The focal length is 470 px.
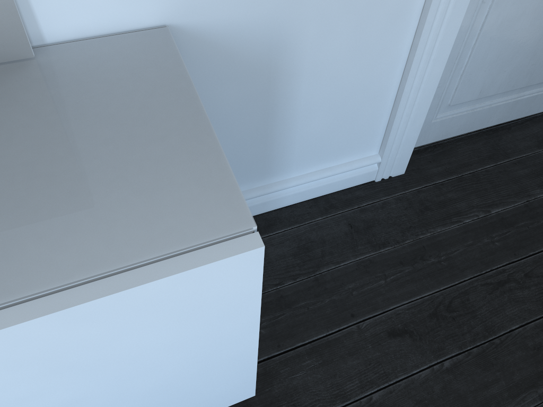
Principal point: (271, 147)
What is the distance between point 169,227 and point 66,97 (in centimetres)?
339

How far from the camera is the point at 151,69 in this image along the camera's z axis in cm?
1015

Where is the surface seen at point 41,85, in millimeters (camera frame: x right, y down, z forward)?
(-4450, -1217, 9039)

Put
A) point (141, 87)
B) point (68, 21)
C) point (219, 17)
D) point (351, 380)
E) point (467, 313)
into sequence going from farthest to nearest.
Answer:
point (141, 87)
point (467, 313)
point (351, 380)
point (219, 17)
point (68, 21)

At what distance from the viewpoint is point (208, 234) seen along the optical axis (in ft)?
33.4

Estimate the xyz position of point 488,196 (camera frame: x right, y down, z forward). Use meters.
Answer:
(0.76, 0.17, 1.63)

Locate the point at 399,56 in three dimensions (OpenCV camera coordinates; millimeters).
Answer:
(353, -251, 1288)

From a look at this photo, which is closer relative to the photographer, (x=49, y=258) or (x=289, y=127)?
(x=289, y=127)

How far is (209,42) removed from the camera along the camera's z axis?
1025 mm

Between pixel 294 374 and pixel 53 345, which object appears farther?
pixel 294 374

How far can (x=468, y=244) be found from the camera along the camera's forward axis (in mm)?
1484

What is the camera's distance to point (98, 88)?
31.7ft

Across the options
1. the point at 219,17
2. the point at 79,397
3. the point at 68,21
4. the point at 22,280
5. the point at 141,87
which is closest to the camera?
the point at 79,397

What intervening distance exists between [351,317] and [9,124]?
903 centimetres

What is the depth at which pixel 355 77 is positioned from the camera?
128 centimetres

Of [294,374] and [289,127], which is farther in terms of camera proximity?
[289,127]

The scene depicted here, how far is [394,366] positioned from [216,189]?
30.7 feet

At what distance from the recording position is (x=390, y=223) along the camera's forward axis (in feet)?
5.01

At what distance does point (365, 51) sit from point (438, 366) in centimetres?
85

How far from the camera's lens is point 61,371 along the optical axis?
0.63 meters

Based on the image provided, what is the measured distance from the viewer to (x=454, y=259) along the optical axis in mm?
1444

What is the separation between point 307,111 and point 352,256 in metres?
0.48

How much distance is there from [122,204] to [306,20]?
9292 millimetres
